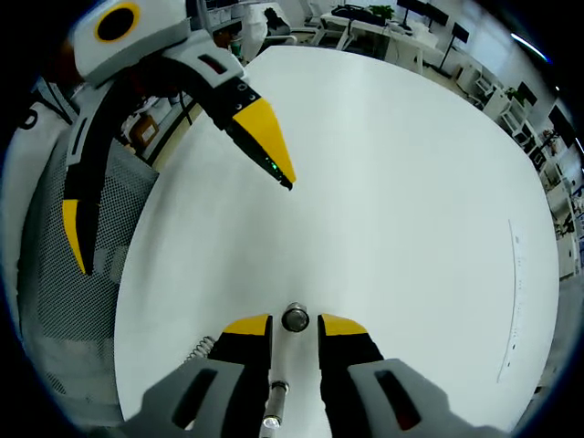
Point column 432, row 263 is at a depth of 16.6 cm.
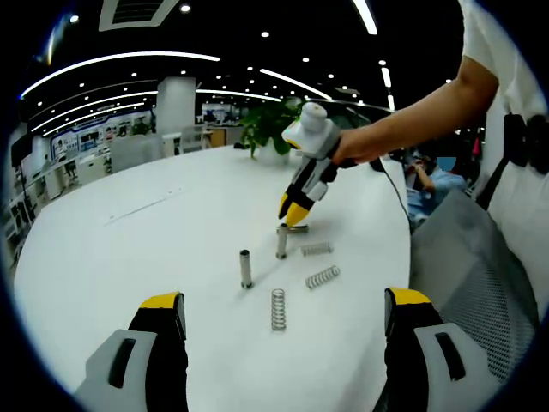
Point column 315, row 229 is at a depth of 36.1 cm.
